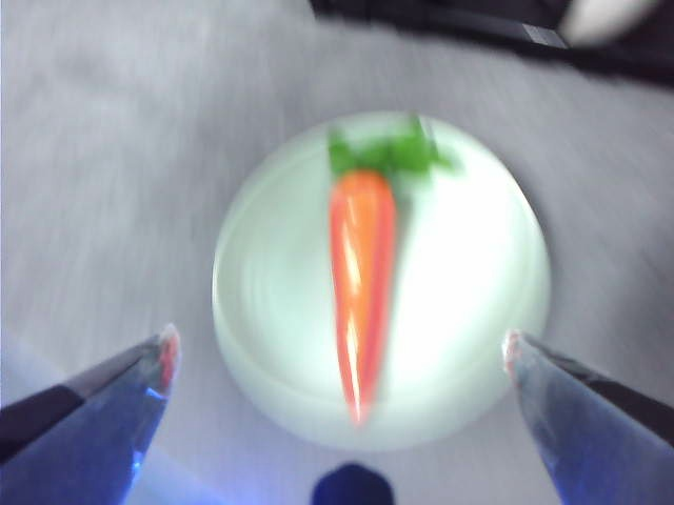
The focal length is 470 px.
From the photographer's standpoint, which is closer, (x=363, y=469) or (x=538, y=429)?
(x=538, y=429)

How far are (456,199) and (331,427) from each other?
0.16 m

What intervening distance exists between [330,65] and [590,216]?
0.716 feet

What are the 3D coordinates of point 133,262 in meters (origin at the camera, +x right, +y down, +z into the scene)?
(-0.159, 0.009, 0.356)

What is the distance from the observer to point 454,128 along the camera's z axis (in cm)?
32.5

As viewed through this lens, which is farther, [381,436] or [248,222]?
[248,222]

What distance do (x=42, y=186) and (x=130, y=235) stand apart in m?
0.11

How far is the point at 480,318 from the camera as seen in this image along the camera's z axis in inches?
10.93

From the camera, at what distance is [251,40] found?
1.316ft

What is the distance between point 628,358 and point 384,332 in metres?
0.13

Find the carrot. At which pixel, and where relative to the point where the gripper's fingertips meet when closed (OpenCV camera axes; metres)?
[361,264], offset (0.010, -0.018, 0.141)

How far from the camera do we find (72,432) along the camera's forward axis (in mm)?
68

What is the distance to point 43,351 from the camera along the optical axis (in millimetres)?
350

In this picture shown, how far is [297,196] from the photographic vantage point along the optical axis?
339 mm

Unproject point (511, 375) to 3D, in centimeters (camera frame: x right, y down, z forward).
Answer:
(3.7, 2.8, 10.7)

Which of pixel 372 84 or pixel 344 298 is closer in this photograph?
pixel 344 298

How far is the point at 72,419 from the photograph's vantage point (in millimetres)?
69

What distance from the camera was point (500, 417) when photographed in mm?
89
